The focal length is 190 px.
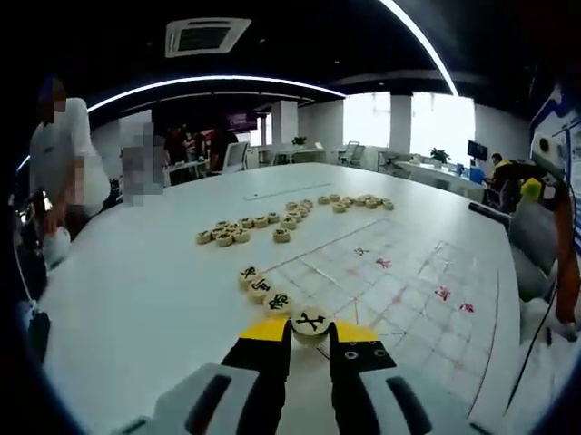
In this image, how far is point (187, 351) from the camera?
0.367 ft

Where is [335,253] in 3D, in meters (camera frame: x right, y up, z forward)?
(0.041, -0.026, 0.246)

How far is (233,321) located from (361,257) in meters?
0.168

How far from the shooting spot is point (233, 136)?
6.970 feet

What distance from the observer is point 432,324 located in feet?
0.430

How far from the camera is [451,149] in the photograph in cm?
306.0

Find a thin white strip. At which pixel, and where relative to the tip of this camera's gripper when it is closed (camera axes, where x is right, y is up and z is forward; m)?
[272, 192], offset (-0.085, 0.166, 0.408)

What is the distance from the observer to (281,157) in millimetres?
4283

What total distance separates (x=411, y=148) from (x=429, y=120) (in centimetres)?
92.6

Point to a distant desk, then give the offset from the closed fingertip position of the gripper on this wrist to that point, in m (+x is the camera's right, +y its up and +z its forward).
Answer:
(447, 176), offset (1.570, 0.673, 1.467)

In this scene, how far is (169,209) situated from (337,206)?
44.6cm

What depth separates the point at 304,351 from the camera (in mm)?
124

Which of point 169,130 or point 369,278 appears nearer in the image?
point 369,278

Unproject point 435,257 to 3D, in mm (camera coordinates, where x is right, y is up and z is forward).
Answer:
(189, -36, 227)

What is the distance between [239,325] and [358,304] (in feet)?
0.358

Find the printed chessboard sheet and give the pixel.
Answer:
(399,290)

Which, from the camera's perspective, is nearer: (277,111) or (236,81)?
(236,81)

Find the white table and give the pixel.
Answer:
(136, 281)

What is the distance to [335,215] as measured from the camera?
1.212 feet

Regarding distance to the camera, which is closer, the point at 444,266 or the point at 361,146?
the point at 444,266

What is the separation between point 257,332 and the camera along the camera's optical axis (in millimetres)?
88
